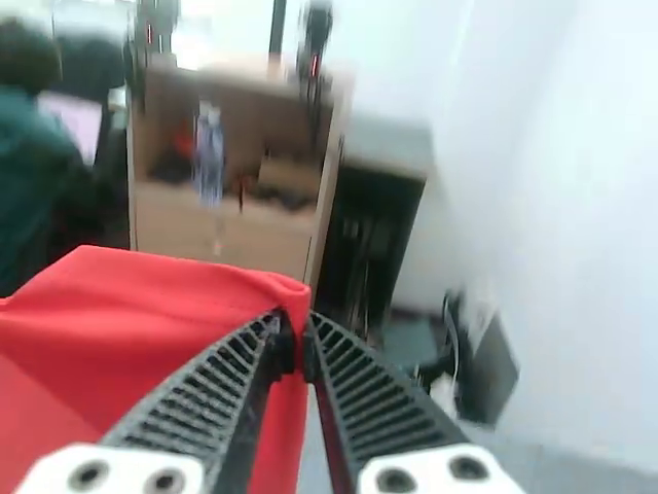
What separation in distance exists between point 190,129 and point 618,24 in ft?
4.102

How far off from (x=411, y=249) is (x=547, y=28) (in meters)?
0.946

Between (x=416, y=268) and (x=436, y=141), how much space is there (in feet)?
1.785

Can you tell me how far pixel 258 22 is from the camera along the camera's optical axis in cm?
179.0

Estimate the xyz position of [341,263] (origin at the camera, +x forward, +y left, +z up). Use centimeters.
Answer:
(187.9, -8.1, -9.1)

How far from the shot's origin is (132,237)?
1.427 metres

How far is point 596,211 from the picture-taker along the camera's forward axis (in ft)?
3.914

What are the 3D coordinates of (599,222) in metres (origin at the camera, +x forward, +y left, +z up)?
(1.168, -0.693, 0.046)

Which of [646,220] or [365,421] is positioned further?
[646,220]

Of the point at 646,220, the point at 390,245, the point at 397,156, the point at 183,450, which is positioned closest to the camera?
the point at 183,450

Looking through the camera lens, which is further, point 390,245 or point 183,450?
point 390,245

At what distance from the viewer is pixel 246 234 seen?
1382 mm

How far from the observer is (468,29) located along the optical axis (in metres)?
1.750

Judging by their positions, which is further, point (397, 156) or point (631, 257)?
point (397, 156)

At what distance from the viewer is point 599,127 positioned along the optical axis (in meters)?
1.243

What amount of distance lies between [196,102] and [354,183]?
61.0cm

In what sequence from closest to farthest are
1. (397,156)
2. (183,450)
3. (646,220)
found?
1. (183,450)
2. (646,220)
3. (397,156)

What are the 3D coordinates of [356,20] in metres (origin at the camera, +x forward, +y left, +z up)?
(1.772, -0.130, 0.837)

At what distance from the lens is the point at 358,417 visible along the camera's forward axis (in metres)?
0.088

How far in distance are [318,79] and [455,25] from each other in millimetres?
763

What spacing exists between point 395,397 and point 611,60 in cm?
146.6

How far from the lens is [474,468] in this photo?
74 millimetres

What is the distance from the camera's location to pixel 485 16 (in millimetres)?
1724
